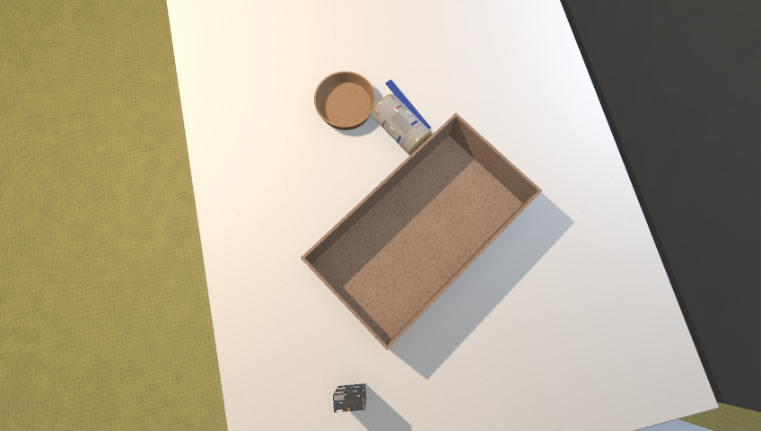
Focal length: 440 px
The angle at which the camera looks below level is 76°.
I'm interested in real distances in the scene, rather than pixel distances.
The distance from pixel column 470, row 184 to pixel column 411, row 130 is 16.9 centimetres.
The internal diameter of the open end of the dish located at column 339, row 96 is 12.4 centimetres.
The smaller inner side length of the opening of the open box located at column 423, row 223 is 21.2 centimetres.
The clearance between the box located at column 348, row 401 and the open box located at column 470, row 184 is 7.6 centimetres.
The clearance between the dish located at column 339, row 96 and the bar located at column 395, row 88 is 4.2 centimetres.
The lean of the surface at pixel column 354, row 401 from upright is 90°.
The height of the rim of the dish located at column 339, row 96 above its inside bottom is 2.7 centimetres.
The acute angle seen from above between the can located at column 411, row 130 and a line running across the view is 48°.
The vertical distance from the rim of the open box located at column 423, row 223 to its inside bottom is 9.0 centimetres.
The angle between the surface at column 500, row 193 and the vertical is 90°.
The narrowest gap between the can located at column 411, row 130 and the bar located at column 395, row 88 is 1.6 centimetres.
